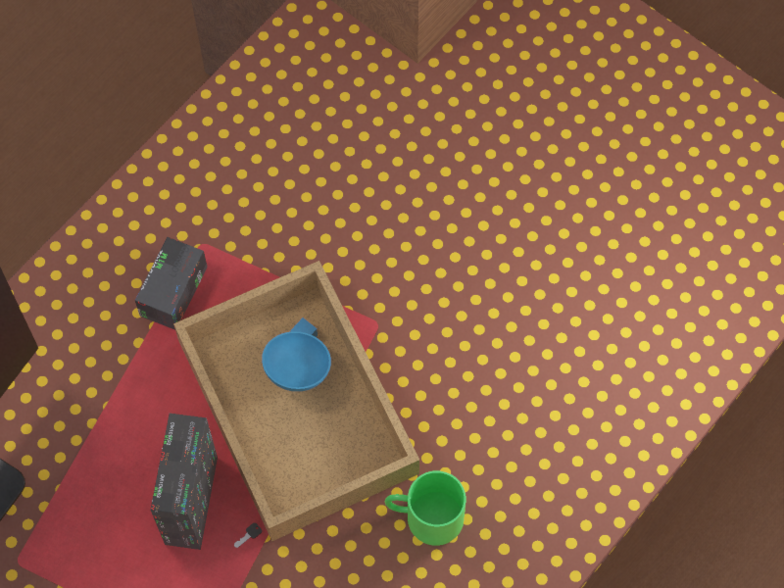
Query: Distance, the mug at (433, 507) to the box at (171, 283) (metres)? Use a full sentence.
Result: Going straight from the mug at (433, 507) to the box at (171, 283) covers 0.56 meters.
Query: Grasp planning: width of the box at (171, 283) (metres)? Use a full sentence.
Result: From the image, the width of the box at (171, 283) is estimated at 0.08 meters.
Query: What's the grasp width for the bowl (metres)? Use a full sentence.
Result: The bowl measures 0.11 meters across.
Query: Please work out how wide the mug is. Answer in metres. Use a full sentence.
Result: The mug is approximately 0.10 meters in width.
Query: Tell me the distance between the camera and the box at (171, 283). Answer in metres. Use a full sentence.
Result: Along the camera's viewing axis, the box at (171, 283) is 3.21 meters out.
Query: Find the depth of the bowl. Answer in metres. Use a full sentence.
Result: The estimated depth of the bowl from the camera is 3.20 meters.
